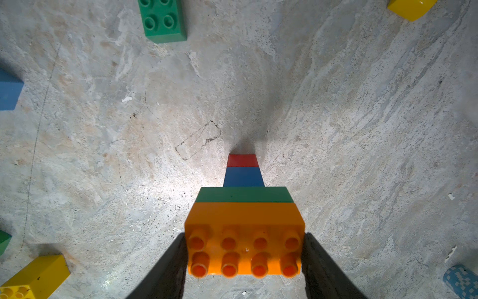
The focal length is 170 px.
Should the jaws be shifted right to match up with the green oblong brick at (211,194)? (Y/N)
N
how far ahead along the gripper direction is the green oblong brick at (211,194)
2.0 centimetres
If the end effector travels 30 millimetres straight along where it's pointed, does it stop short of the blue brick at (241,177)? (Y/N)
Y
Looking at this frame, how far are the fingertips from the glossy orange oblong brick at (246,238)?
1.0 centimetres
